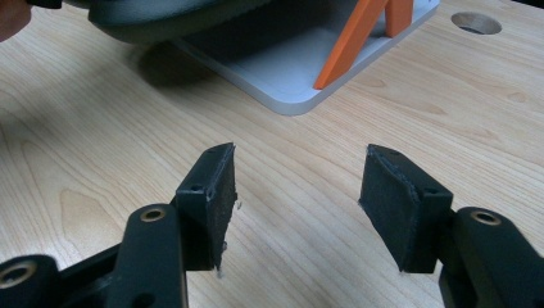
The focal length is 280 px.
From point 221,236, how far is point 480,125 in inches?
8.44

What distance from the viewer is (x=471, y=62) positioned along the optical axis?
25.4 cm

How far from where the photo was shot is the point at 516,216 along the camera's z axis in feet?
0.526

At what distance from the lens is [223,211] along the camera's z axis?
86 millimetres

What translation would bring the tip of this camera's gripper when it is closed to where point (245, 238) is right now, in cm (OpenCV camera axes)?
(-2.3, 3.7, 3.8)

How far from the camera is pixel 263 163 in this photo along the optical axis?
7.13 inches

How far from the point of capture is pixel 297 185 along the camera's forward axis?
0.171 m

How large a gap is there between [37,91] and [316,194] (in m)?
0.231

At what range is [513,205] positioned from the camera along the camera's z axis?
0.540ft

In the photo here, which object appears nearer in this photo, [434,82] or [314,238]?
[314,238]

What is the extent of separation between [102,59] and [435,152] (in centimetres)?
28.3

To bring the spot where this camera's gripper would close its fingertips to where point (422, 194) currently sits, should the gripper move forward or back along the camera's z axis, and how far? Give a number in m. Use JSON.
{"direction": "back", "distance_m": 0.042}

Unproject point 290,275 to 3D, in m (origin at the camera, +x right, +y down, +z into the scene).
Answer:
(0.010, 0.060, 0.139)

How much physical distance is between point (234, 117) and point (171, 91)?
0.196 feet

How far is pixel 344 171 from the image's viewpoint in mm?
178

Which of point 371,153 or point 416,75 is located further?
point 416,75

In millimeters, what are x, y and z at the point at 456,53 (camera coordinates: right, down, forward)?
(176, -96, 262)

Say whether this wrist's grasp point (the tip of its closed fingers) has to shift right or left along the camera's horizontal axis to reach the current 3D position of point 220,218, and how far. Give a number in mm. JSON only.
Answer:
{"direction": "left", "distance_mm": 24}

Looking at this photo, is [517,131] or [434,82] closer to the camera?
[517,131]

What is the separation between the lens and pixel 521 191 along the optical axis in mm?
170

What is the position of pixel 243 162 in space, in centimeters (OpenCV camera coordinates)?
(-1.8, 0.5, 18.1)

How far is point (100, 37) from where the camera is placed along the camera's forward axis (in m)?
0.269

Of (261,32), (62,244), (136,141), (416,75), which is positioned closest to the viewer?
(62,244)

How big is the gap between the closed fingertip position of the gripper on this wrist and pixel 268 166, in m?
0.068

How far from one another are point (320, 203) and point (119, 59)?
21.7 cm

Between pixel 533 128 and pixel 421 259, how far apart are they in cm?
20.3

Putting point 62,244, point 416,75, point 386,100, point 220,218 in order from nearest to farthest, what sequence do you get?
point 220,218
point 62,244
point 386,100
point 416,75
